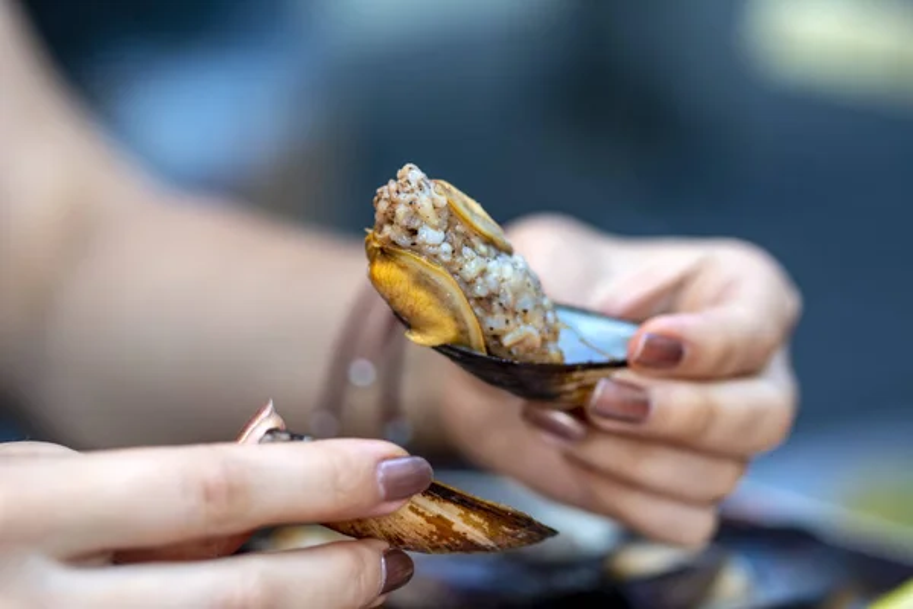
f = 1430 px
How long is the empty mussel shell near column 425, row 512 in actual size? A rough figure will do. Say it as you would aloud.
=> Sixty-three millimetres.
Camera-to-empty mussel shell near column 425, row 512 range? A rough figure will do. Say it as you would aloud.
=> Two hundred seventy millimetres.
